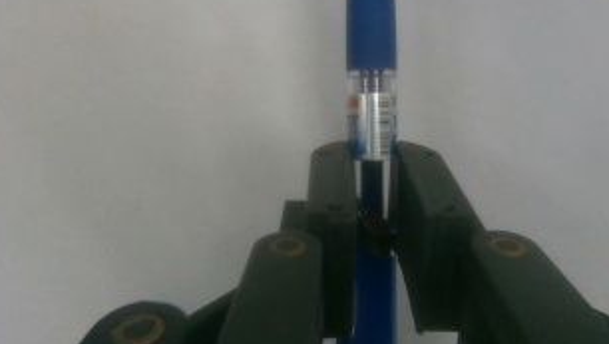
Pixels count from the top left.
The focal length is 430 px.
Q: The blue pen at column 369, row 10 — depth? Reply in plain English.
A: The camera's distance to the blue pen at column 369, row 10 comes out to 8.1 centimetres.
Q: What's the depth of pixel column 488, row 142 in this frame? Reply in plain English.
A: By my estimate, pixel column 488, row 142 is 13.1 centimetres from the camera.
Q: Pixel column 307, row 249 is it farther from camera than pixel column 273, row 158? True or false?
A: false
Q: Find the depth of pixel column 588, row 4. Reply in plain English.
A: The image puts pixel column 588, row 4 at a depth of 12.7 centimetres.
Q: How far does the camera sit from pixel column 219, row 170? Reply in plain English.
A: From the viewpoint of this photo, pixel column 219, row 170 is 13.8 centimetres away.
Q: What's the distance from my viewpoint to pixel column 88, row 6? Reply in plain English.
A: Looking through the camera, pixel column 88, row 6 is about 14.0 centimetres away.
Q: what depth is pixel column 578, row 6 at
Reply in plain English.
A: The distance between the lens and pixel column 578, row 6 is 12.7 centimetres.
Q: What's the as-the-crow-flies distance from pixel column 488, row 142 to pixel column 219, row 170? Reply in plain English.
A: Pixel column 488, row 142 and pixel column 219, row 170 are 8.4 centimetres apart.
